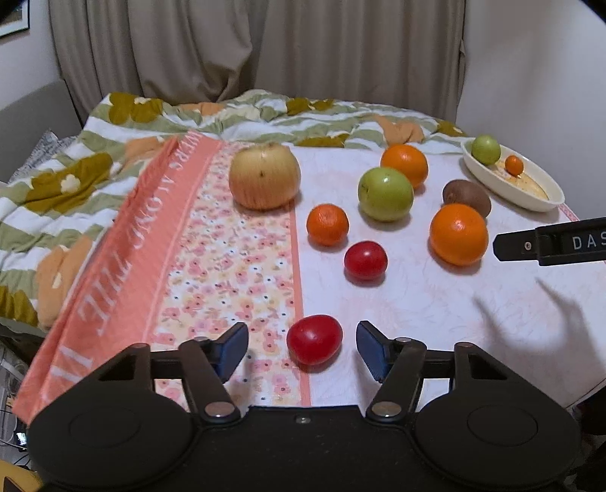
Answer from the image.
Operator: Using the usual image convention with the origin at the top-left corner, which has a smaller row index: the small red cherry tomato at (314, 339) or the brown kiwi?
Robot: the brown kiwi
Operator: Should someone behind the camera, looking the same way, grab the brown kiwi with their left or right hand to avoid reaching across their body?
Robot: right
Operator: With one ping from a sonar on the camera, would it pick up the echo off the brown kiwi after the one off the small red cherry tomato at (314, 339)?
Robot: yes
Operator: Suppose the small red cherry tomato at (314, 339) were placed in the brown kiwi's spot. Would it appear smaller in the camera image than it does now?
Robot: yes
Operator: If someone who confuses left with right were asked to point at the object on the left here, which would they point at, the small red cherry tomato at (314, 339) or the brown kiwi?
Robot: the brown kiwi
